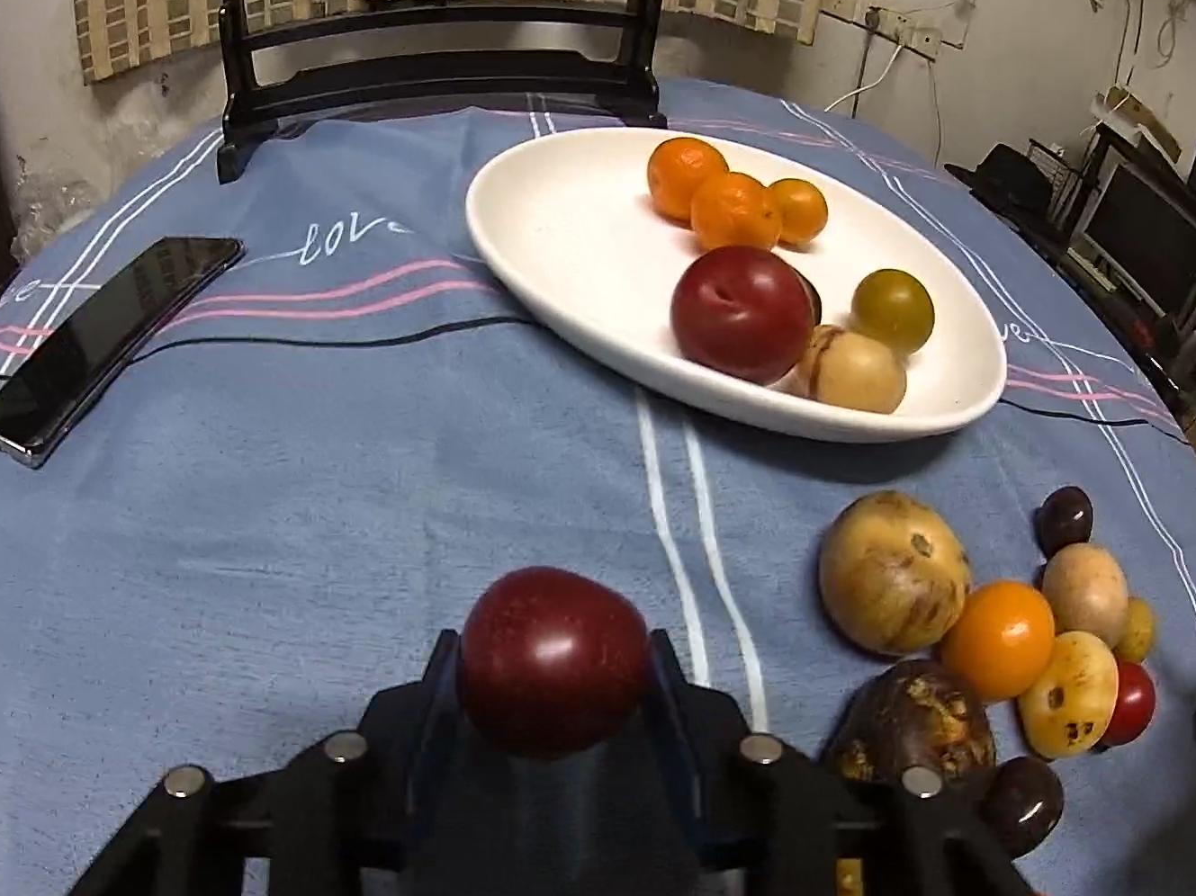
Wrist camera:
Question: Suppose the image is mirrored top-to-bottom; is the black phone then positioned higher in it than the big dark brown fruit located at [553, 648]?
Answer: no

Question: Answer false or true: the big dark brown fruit located at [553, 648] is to the right of the black phone.
Answer: true

Question: If I drag the big dark brown fruit located at [553, 648] straight toward the black phone, which way does it move in the image, left or right?
Answer: left

Question: If the items were listed from top to bottom as they appear in the image, would the black phone come before the big dark brown fruit located at [553, 648]?
Answer: yes

Question: Suppose the big dark brown fruit located at [553, 648] and the black phone were shifted, keeping their distances from the camera, so it looked straight through both. Which would be in front, the black phone or the big dark brown fruit located at [553, 648]?
Answer: the big dark brown fruit

Question: Suppose we store range-from-camera for the big dark brown fruit located at [553, 648] and the black phone. Which gets the minimum of the two ranges, the black phone or the big dark brown fruit located at [553, 648]?
Answer: the big dark brown fruit

